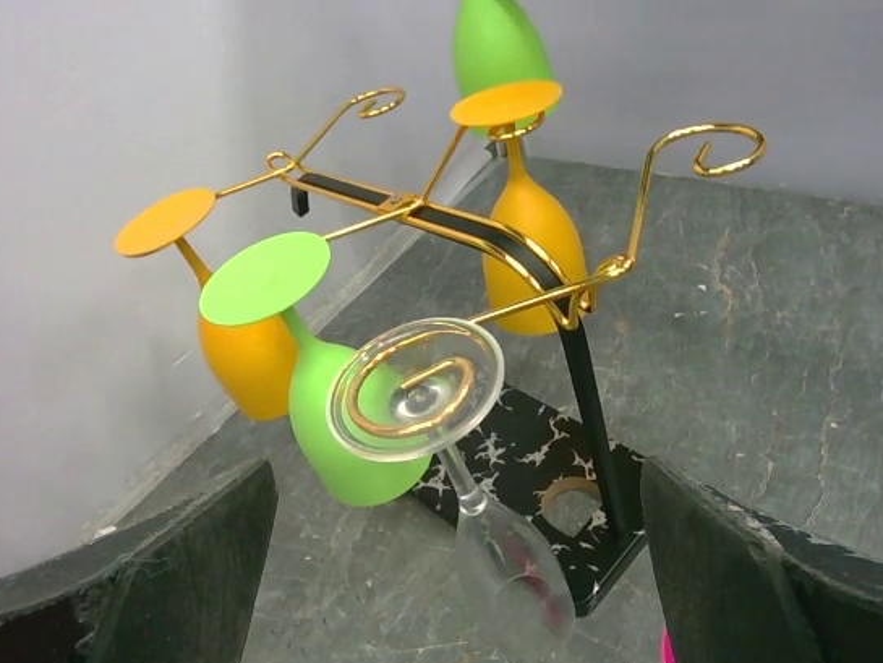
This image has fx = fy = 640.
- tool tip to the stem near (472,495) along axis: 62mm
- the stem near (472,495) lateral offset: right 6mm
